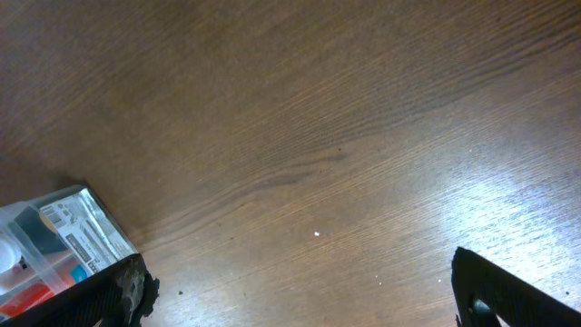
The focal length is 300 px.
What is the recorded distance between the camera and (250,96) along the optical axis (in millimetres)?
275

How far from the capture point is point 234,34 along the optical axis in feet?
0.861

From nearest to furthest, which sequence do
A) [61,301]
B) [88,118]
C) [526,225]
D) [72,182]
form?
1. [61,301]
2. [526,225]
3. [88,118]
4. [72,182]

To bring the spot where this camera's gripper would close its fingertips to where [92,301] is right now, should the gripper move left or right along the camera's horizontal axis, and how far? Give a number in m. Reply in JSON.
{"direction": "left", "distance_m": 0.044}

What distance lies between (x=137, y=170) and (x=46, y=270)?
11.4 centimetres

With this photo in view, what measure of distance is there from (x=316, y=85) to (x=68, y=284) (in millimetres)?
280

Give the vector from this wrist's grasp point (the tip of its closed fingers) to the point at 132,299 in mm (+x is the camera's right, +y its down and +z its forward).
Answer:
(-42, 3, -15)

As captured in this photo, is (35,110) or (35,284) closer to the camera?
(35,284)

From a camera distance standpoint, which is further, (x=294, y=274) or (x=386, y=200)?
(x=294, y=274)

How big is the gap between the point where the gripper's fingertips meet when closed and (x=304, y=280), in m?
0.244

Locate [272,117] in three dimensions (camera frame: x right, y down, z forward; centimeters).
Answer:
(-1.4, -4.2, 27.8)

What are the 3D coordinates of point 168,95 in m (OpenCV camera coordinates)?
(-0.116, -0.065, 0.286)

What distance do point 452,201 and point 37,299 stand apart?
1.239 feet

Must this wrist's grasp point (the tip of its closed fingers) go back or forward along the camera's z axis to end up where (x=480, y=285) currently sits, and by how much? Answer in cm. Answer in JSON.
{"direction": "back", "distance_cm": 2.0}

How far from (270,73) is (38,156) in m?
0.279

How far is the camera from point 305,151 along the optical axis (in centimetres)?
28.2

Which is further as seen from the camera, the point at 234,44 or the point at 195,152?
the point at 195,152

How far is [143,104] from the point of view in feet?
0.957

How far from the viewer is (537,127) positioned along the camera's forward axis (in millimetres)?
249

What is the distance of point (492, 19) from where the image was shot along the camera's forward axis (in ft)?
0.765

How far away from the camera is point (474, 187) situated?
0.270 metres

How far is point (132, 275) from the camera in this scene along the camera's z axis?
0.263 ft

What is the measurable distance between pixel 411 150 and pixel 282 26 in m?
0.159

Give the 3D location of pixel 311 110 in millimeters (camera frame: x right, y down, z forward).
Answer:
(22, -48, 271)

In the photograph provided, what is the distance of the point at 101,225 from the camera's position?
0.316 metres

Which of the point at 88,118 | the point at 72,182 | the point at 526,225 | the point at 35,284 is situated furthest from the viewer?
the point at 72,182

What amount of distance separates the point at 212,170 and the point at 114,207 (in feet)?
0.422
